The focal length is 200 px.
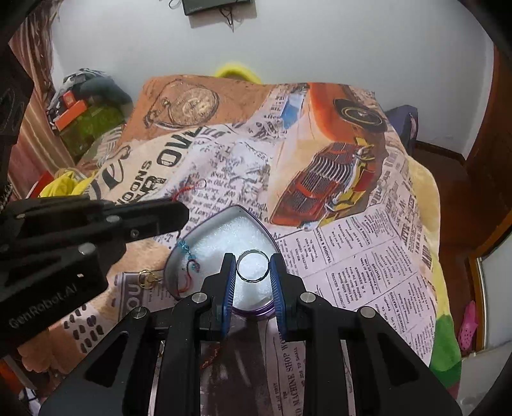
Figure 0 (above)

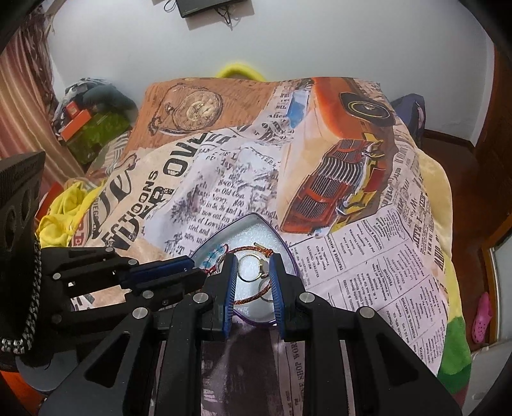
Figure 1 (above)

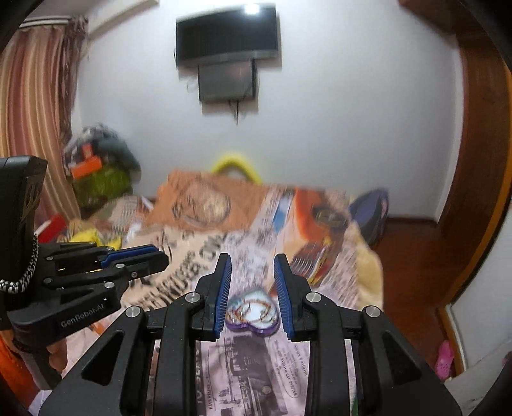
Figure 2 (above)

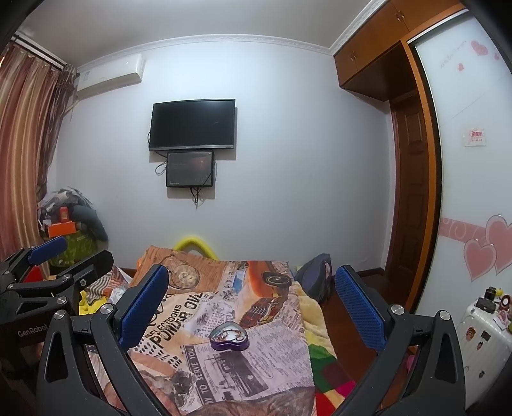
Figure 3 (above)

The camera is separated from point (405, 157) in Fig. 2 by 120.6 cm.
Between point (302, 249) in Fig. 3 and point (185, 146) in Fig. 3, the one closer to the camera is point (185, 146) in Fig. 3.
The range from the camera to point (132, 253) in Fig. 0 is 19.3 cm.
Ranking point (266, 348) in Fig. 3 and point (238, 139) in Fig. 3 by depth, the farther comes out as point (238, 139) in Fig. 3.
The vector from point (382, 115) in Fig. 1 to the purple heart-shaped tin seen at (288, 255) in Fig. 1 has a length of 42.4 cm.
